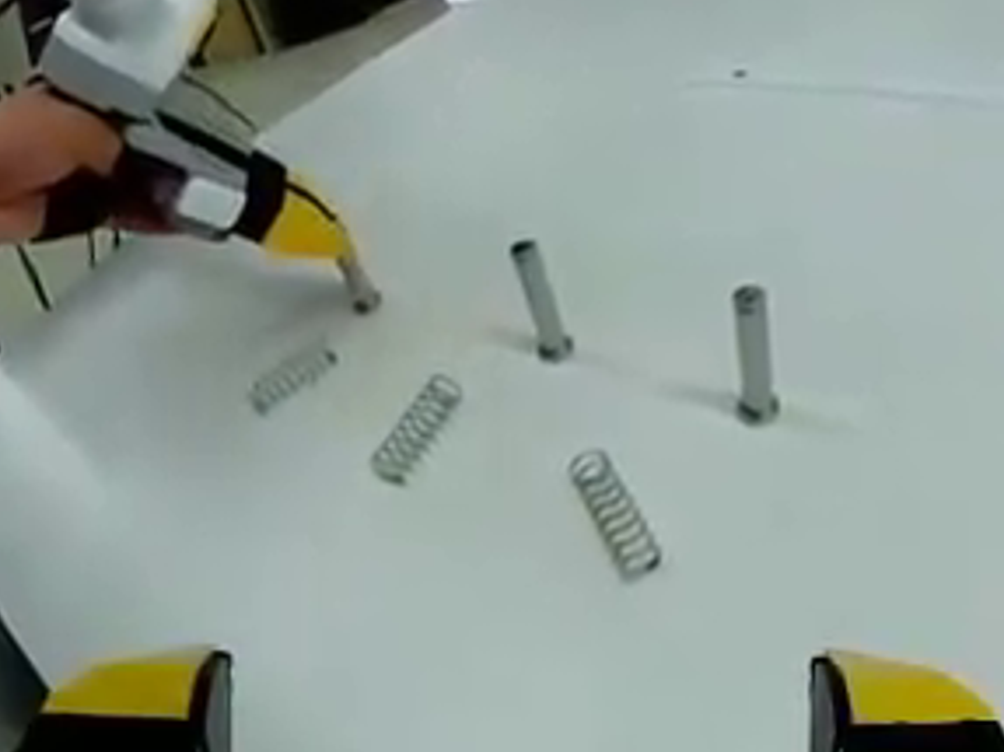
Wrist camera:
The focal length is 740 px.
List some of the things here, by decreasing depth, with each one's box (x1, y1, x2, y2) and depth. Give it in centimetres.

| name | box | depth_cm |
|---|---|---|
| metal spring | [248, 346, 339, 416] | 38.9 |
| metal cylinder rod | [511, 238, 574, 360] | 33.4 |
| metal spring | [371, 374, 462, 486] | 33.3 |
| metal cylinder rod | [735, 283, 780, 423] | 27.4 |
| metal spring | [567, 451, 661, 581] | 25.1 |

